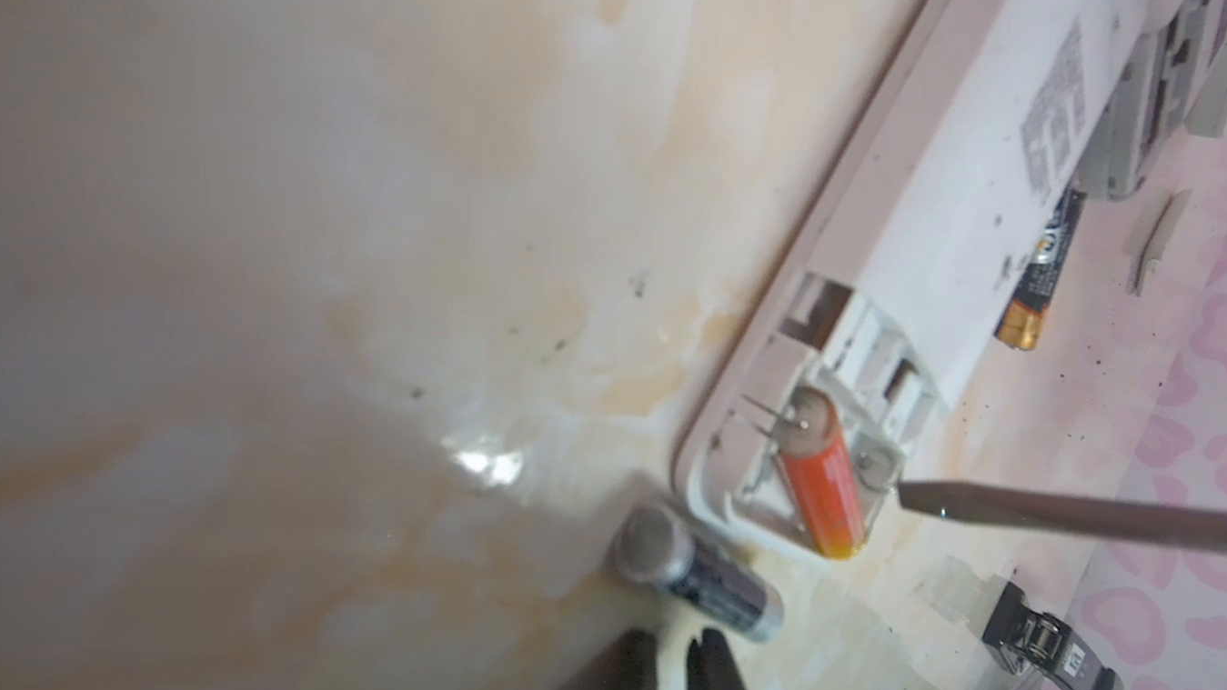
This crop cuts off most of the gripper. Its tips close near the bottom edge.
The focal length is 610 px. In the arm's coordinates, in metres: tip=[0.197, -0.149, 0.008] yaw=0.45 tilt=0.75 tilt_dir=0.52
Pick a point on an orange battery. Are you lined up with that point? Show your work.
Orange battery: pixel (811, 433)
Spot straight below the gripper: (643, 648)
Offset right in the picture ≈ 0.020 m
Offset up in the picture ≈ 0.036 m
Picture right, in the arm's axes = (cos(yaw), sin(yaw)) = (cos(0.45), sin(0.45)) = (0.900, 0.435)
Picture up, in the arm's axes = (-sin(yaw), cos(yaw)) = (-0.435, 0.900)
Move = offset right × picture right + offset up × picture up = 0.020 × (0.900, 0.435) + 0.036 × (-0.435, 0.900) = (0.002, 0.041) m
New position = tip + move = (0.197, -0.149) + (0.002, 0.041) = (0.199, -0.108) m
Distance to move = √(0.002² + 0.041²) = 0.041 m
Lined up (within 0.02 m)? 0.041 ≥ 0.02, so no
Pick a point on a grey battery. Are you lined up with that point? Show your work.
Grey battery: pixel (659, 554)
Spot straight below the gripper: (643, 648)
Offset right in the picture ≈ -0.003 m
Offset up in the picture ≈ 0.025 m
Picture right, in the arm's axes = (cos(yaw), sin(yaw)) = (cos(0.45), sin(0.45)) = (0.900, 0.435)
Picture up, in the arm's axes = (-sin(yaw), cos(yaw)) = (-0.435, 0.900)
Move = offset right × picture right + offset up × picture up = -0.003 × (0.900, 0.435) + 0.025 × (-0.435, 0.900) = (-0.014, 0.021) m
New position = tip + move = (0.197, -0.149) + (-0.014, 0.021) = (0.183, -0.128) m
Distance to move = √((-0.014)² + 0.021²) = 0.025 m
Lined up (within 0.02 m)? 0.025 ≥ 0.02, so no
